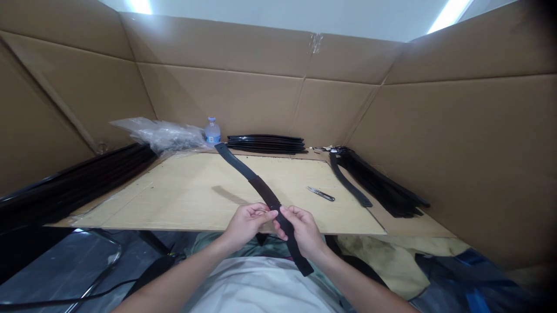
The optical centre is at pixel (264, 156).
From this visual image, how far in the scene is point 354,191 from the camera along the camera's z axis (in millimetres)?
468

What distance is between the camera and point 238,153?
0.687m

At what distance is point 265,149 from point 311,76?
47.5 cm

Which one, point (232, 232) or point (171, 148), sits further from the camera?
point (171, 148)

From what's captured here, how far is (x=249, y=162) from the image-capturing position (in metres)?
0.628

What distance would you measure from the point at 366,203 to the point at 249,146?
0.547 m

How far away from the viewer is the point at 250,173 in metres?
0.311

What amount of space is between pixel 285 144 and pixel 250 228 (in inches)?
22.55

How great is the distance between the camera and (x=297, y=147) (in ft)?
2.488

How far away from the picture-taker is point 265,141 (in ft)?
2.384

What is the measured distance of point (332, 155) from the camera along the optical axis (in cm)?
74.0

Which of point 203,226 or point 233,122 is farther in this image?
point 233,122

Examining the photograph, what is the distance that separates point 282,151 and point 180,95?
2.012 ft

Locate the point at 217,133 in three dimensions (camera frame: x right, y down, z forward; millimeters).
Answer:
(-235, -151, 689)

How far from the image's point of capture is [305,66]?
22.34 inches

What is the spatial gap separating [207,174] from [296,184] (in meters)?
0.325

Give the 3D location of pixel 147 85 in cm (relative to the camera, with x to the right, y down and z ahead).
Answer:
(-52.9, -42.8, 62.5)

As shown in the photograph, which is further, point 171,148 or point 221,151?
point 171,148

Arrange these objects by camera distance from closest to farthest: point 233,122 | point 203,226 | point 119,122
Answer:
point 203,226 → point 119,122 → point 233,122

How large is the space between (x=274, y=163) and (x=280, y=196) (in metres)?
0.226

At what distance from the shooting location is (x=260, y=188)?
30.4 cm

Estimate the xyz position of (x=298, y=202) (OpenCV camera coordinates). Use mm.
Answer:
(102, 187, 413)

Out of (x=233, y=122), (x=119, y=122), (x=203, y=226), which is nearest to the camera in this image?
(x=203, y=226)
